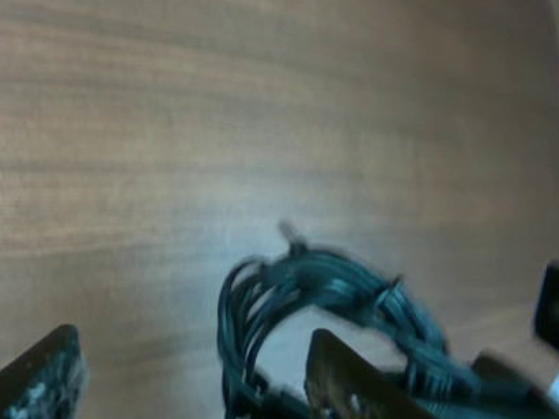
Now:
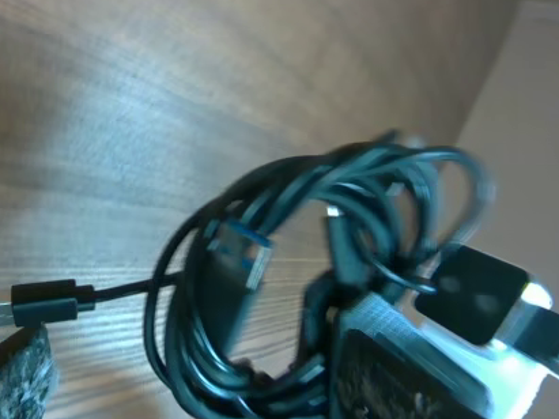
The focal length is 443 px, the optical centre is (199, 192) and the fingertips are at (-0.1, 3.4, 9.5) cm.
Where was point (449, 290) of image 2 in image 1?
[557, 316]
